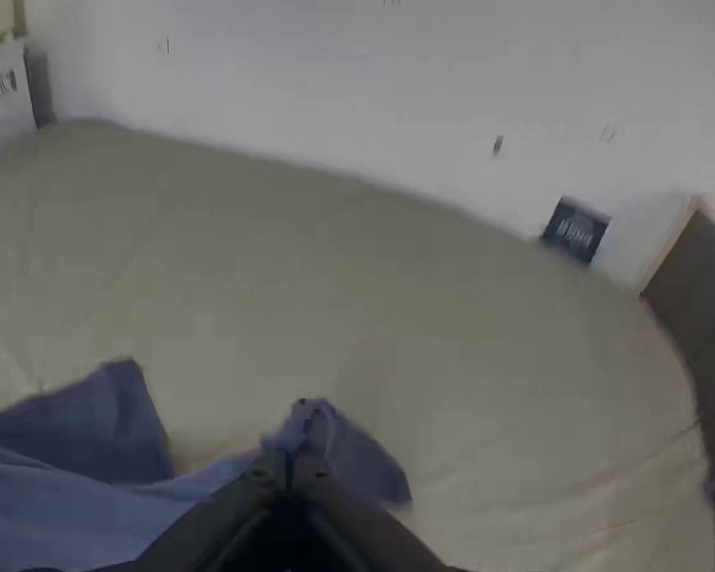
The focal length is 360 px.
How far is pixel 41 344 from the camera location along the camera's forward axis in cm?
34.5

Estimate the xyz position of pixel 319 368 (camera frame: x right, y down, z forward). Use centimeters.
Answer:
(-4.7, 10.6, 45.0)

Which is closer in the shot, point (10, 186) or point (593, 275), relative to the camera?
point (10, 186)

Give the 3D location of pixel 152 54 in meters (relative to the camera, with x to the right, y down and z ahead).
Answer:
(-0.582, -0.716, 0.818)

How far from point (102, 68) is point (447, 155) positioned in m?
1.138

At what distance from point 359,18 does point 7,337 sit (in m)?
0.944

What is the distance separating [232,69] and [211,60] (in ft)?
0.243

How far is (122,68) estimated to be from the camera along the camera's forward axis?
2.799ft

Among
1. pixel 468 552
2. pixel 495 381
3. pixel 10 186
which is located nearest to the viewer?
pixel 468 552

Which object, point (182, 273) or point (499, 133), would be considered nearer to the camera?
point (182, 273)

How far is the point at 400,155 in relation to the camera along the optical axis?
902mm

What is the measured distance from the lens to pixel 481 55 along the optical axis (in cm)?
70.9

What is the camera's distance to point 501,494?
0.373m

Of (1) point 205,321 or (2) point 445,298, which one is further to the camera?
(2) point 445,298

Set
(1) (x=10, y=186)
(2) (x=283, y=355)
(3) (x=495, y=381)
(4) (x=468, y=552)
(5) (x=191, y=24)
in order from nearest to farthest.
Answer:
(4) (x=468, y=552), (2) (x=283, y=355), (3) (x=495, y=381), (1) (x=10, y=186), (5) (x=191, y=24)

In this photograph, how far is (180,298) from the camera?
47.1 cm

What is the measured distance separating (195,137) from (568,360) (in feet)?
3.676

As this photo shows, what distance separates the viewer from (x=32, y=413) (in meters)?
0.279

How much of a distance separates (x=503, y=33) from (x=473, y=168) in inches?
13.83

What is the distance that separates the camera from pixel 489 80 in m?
0.742

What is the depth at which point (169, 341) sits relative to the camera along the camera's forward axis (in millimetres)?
415

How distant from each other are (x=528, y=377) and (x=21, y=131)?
5.424 feet

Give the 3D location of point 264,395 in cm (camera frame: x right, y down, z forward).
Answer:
(-10.7, 13.0, 40.1)
